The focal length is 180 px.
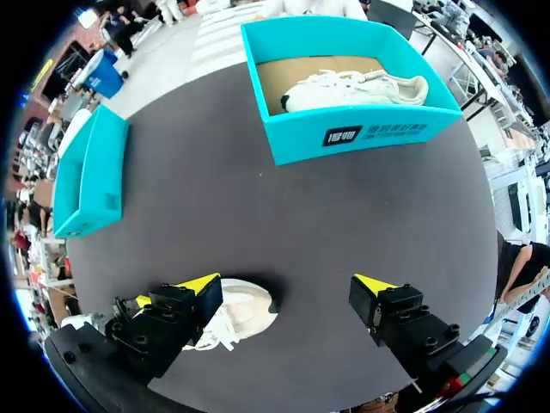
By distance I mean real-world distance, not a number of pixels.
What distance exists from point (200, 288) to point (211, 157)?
29.8 cm

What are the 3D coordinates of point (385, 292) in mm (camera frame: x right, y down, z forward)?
(49, 40, 74)

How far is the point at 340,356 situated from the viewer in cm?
27.0

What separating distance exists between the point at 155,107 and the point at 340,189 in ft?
1.754

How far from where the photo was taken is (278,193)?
31.1cm

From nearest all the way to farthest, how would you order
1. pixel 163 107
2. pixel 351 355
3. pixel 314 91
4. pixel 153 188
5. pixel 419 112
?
1. pixel 419 112
2. pixel 314 91
3. pixel 351 355
4. pixel 153 188
5. pixel 163 107

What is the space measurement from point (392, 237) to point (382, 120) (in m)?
0.207

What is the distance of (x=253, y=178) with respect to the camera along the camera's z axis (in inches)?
12.39

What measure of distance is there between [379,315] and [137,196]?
1.576 ft

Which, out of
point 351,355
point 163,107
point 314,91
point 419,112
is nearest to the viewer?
point 419,112

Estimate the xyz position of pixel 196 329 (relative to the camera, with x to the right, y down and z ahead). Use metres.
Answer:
(-0.045, 0.058, 0.068)

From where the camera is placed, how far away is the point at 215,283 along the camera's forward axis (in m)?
0.096

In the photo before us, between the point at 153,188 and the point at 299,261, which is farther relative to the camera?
the point at 153,188

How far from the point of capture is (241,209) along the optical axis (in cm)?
30.9

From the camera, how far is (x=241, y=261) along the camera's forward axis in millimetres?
299

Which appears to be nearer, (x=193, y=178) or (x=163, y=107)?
(x=193, y=178)

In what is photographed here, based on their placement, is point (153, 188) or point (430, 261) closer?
point (430, 261)

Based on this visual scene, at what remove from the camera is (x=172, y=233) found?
0.308 m

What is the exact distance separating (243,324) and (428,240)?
380 mm

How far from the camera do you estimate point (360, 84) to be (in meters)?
0.224

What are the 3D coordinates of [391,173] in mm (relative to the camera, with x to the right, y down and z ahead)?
(205, -75, 309)

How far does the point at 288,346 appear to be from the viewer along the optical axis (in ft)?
0.910

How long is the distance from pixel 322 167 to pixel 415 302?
279 millimetres
